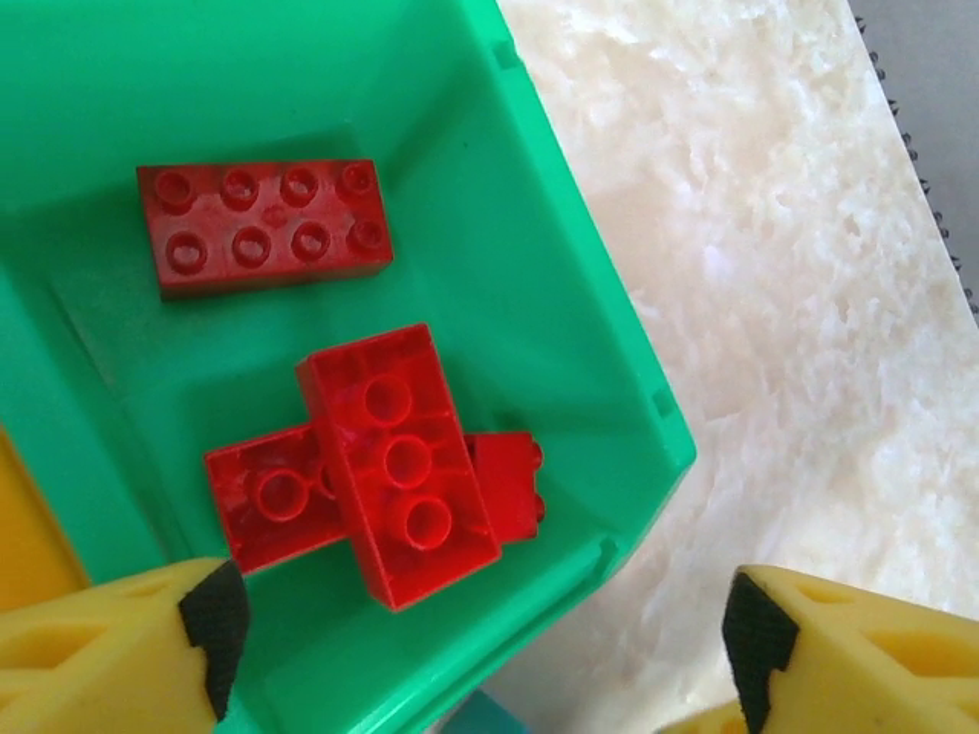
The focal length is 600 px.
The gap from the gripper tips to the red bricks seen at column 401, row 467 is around 6.1 centimeters.
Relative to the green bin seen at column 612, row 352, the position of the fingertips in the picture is lower.
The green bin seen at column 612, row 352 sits 7.2 centimeters from the gripper's fingertips.
